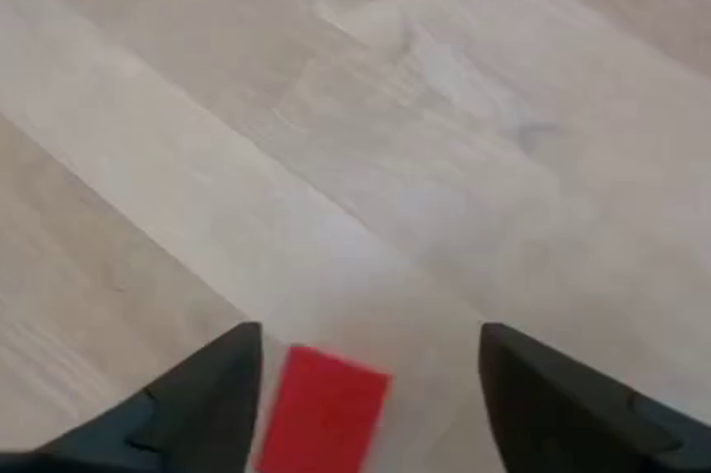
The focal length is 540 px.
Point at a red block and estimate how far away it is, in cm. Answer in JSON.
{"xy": [321, 422], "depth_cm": 14.8}
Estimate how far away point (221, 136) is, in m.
0.181
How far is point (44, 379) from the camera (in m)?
0.188
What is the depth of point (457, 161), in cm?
16.6
